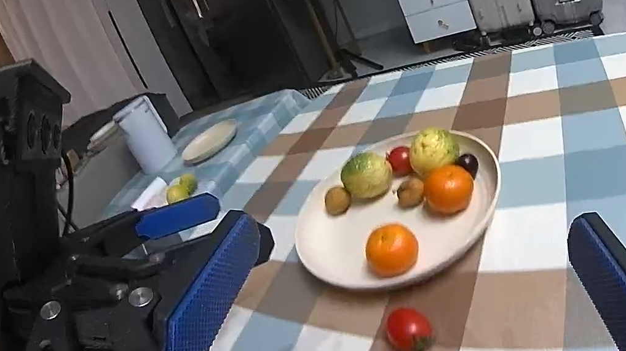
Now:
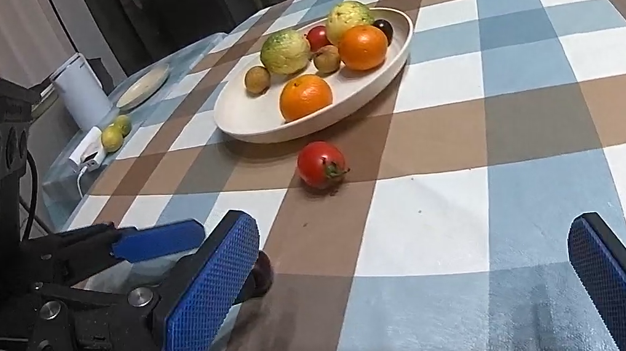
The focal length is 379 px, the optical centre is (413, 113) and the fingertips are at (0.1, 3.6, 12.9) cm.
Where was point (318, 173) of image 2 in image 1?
[407, 342]
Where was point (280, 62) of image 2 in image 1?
[363, 188]
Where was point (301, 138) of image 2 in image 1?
[385, 283]
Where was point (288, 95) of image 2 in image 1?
[374, 248]
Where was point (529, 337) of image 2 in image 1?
out of view
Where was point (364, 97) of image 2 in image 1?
[451, 260]
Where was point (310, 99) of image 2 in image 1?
[397, 256]
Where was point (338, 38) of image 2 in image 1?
[423, 172]
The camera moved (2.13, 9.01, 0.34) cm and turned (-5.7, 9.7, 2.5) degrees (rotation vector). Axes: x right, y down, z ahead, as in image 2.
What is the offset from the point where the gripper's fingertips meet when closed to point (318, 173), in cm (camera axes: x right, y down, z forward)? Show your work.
Match in image 1: (407, 342)
Lens distortion: too large to triangulate
Estimated depth ≈ 21.6 cm
Right of the camera ≈ -5.6 cm
Down from the camera ≈ 3.6 cm
Offset = (right, down, depth) - fingertips = (-5.6, 3.6, 21.6) - (0.1, 3.6, 12.9) = (-5.7, 0.0, 8.7) cm
If I closed now, would that point be between the fingertips? no
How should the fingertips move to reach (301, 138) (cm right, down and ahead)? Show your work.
Match in image 1: (385, 283)
Lens distortion: too large to triangulate
Estimated depth ≈ 28.1 cm
Right of the camera ≈ -8.6 cm
Down from the camera ≈ 1.9 cm
Offset = (right, down, depth) - fingertips = (-8.6, 1.9, 28.1) - (0.1, 3.6, 12.9) = (-8.7, -1.7, 15.2) cm
If I closed now, would that point be between the fingertips? no
